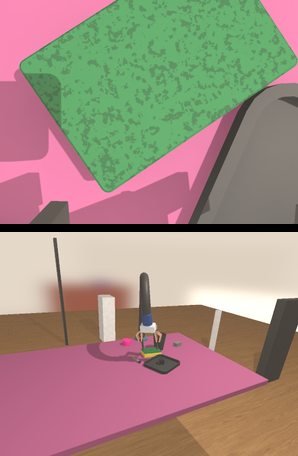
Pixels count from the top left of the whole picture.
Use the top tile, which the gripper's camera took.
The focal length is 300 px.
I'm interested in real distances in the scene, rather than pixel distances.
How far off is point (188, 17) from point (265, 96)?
0.184 feet

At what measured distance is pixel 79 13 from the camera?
16.7 cm

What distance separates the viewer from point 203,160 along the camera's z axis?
0.165m

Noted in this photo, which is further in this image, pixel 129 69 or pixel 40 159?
pixel 40 159

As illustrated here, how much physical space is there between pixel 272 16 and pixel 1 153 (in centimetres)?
16.8

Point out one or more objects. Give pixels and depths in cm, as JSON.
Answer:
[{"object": "sponge", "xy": [154, 75], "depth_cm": 13.5}]

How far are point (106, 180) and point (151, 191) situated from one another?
3.9cm

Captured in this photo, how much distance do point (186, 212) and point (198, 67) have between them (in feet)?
0.269

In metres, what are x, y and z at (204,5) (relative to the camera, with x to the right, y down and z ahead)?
(0.026, -0.049, 0.135)

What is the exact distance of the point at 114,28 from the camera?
0.135 m

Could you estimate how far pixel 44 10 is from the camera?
0.550ft

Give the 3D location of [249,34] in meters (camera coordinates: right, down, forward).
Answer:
(0.046, -0.036, 0.134)

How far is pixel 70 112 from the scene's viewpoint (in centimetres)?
13.5

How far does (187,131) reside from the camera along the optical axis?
0.441ft

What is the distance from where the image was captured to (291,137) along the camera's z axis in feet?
0.530

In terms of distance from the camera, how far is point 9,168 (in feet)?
0.547

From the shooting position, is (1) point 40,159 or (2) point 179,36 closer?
(2) point 179,36
